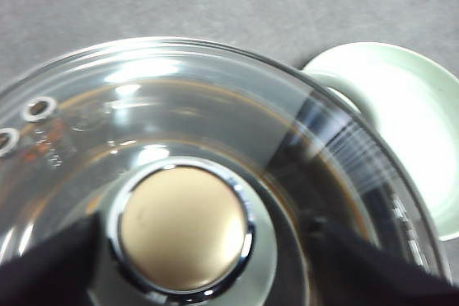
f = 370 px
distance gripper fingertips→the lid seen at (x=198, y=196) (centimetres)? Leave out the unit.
1.4

